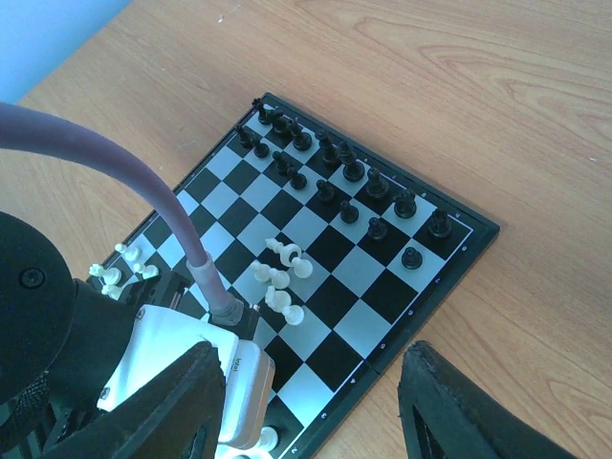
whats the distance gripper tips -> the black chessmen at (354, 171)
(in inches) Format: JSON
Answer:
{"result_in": 9.8}
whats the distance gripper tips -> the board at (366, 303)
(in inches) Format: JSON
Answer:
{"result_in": 7.8}
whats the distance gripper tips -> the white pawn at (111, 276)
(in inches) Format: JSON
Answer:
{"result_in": 13.2}
